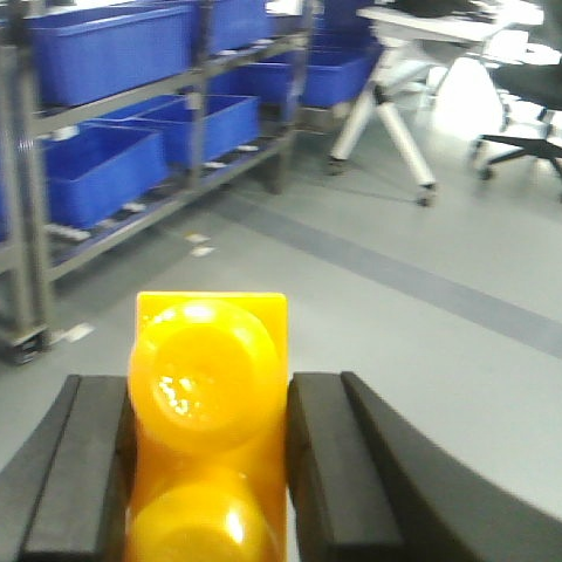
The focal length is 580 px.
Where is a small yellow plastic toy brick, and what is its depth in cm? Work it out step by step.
Location: (206, 383)
Endpoints: (139, 426), (284, 428)
Size in pixels = √((284 − 139)² + (428 − 426)²) = 145 px
Physical size ≈ 2.5 cm
Distance = focal length × physical size ÷ size in pixels = 580 × 2.5 ÷ 145 = 10.0 cm
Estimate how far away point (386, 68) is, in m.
2.387
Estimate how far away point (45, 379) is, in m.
1.535
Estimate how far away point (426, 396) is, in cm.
157.8
